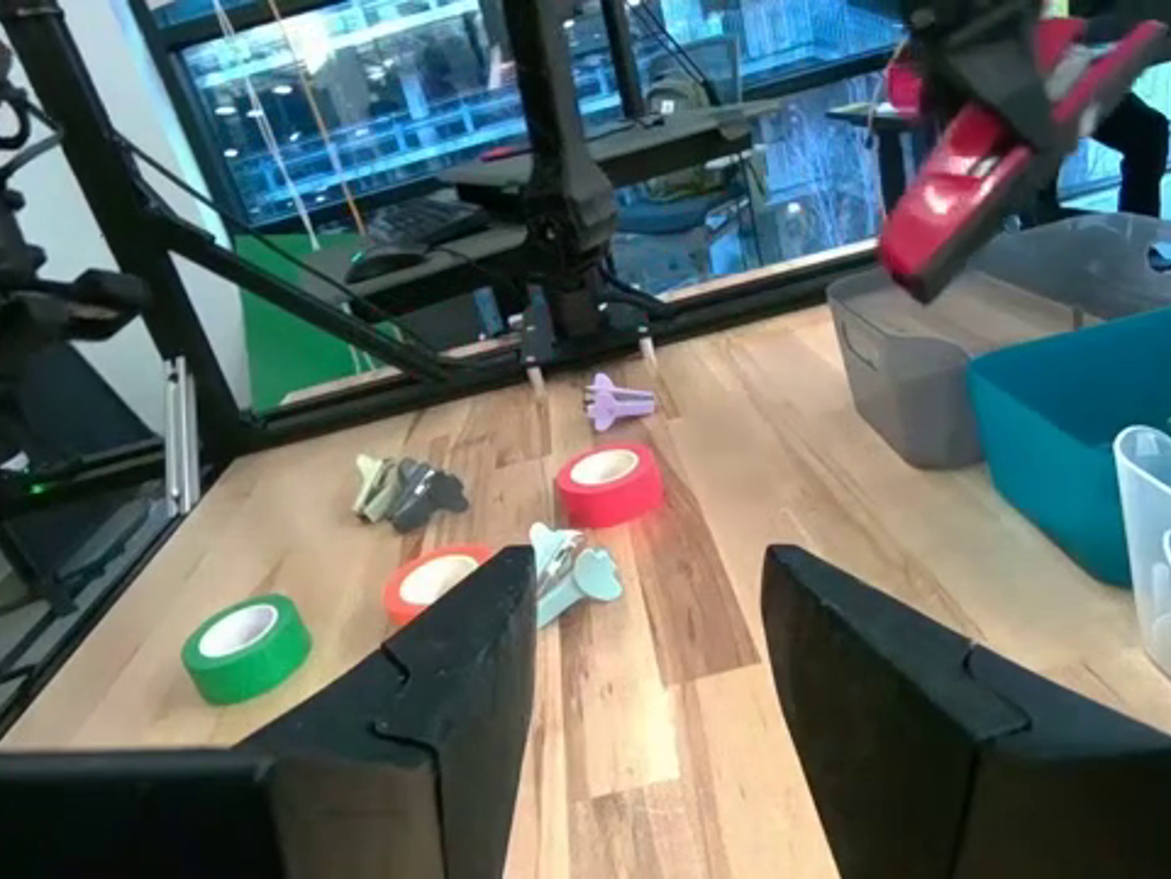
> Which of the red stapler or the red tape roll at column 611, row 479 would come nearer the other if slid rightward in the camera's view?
the red tape roll
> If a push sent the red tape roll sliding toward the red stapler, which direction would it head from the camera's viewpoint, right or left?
right
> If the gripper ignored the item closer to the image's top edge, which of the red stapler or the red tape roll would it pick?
the red tape roll
